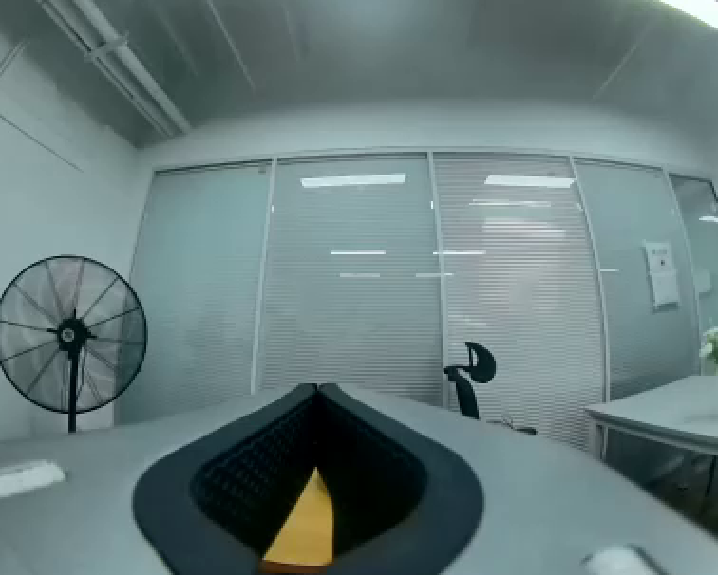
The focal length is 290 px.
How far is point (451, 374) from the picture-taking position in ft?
4.123

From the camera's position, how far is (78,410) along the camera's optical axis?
0.955 meters

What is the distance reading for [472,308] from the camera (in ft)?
5.309

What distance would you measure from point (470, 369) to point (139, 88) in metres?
2.711

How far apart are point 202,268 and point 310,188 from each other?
895mm

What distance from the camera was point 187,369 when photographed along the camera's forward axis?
1.615m

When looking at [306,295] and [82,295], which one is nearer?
[82,295]

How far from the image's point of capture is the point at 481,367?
1195 millimetres

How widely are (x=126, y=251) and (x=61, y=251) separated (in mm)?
491

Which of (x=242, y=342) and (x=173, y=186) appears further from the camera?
(x=173, y=186)

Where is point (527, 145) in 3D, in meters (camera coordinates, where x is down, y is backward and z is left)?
(-0.967, -1.767, -1.219)

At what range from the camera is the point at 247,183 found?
5.929 feet

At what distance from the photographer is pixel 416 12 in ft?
5.373

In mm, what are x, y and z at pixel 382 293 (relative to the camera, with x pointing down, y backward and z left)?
(34, -1653, -136)

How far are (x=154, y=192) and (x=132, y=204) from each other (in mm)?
232

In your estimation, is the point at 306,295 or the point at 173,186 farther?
the point at 173,186

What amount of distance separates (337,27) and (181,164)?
1.696 meters

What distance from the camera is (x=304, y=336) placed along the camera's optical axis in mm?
1629

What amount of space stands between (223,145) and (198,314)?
1278 mm

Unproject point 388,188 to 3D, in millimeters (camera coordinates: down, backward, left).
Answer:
(-621, -1755, -195)

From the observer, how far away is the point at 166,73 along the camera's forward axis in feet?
6.216
